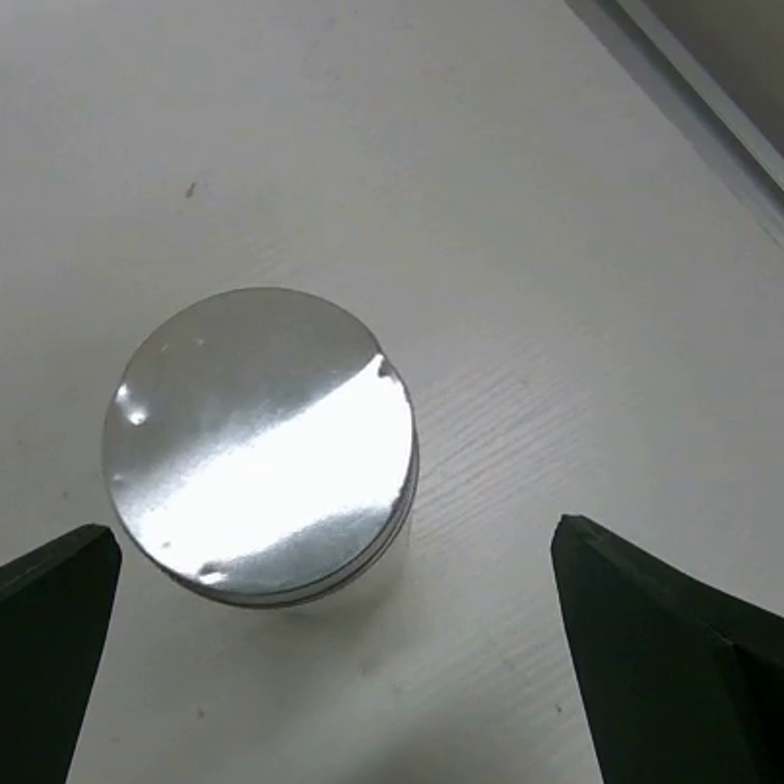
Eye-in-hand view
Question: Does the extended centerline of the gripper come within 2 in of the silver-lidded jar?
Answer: Yep.

